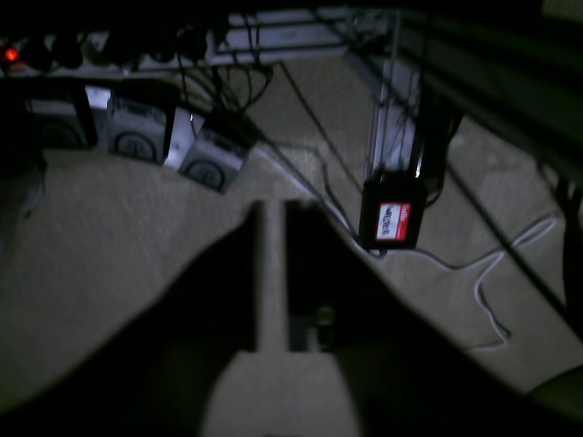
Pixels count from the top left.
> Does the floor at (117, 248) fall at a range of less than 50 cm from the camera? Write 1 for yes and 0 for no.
0
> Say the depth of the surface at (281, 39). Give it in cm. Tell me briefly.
The surface at (281, 39) sits about 43.6 cm away.
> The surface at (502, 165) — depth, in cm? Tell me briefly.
The surface at (502, 165) sits about 66.0 cm away.
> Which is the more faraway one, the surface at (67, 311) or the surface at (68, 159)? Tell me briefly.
The farther one is the surface at (67, 311).
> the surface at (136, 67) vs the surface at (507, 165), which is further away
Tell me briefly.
The surface at (507, 165).
